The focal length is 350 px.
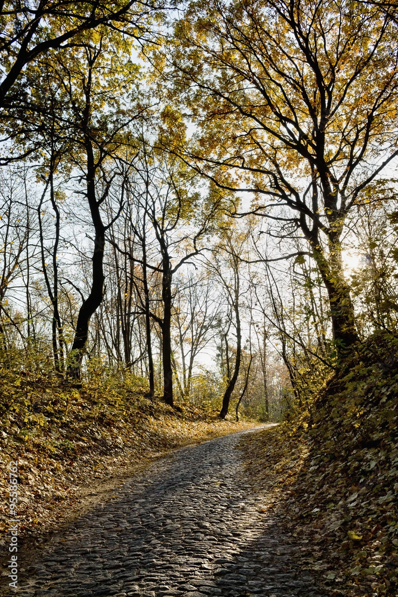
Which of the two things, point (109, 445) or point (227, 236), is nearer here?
point (109, 445)

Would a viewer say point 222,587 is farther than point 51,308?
No

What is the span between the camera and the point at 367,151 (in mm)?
10578

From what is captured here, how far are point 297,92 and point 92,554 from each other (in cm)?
1165

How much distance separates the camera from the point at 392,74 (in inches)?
342

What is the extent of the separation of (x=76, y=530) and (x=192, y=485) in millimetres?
2429

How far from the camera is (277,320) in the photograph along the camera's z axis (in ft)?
34.7

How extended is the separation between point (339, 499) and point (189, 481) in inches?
139

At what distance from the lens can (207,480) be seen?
715 centimetres

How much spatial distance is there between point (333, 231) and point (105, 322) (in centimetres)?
2523

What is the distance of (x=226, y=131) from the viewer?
11125 millimetres

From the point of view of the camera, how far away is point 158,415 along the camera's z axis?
14.6 meters

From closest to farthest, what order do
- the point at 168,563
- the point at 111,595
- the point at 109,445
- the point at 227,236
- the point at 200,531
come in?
the point at 111,595, the point at 168,563, the point at 200,531, the point at 109,445, the point at 227,236

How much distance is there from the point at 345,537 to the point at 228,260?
792 inches

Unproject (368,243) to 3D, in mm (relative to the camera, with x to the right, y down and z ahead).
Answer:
(2093, -682, 4324)

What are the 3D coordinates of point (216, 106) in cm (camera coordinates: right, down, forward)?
(53, -582, 1062)

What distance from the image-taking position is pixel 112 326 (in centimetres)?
2891

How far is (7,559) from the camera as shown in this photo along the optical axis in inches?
159

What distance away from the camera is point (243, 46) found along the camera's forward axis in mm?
9656

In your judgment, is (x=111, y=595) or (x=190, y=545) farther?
(x=190, y=545)

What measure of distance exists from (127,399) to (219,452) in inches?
180

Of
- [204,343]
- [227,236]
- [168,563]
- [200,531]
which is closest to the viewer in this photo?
[168,563]

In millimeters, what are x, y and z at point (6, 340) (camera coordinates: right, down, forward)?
(-3915, 857, 7133)
